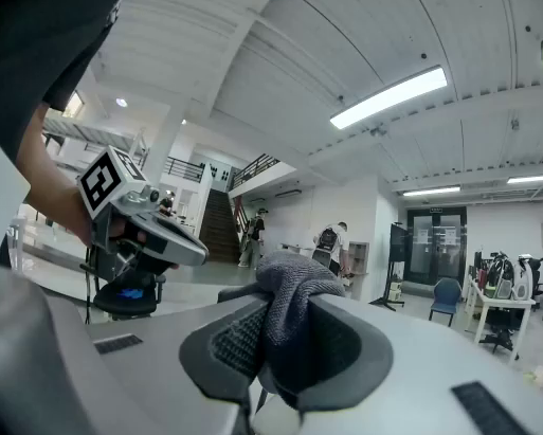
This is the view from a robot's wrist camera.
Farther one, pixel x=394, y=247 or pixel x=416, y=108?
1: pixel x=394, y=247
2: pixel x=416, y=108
1
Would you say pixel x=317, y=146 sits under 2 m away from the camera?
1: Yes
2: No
2
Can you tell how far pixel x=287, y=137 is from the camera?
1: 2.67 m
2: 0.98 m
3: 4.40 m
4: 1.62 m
1
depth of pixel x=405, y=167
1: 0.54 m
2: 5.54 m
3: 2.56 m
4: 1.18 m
3
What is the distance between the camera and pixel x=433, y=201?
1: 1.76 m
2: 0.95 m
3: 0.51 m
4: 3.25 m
4
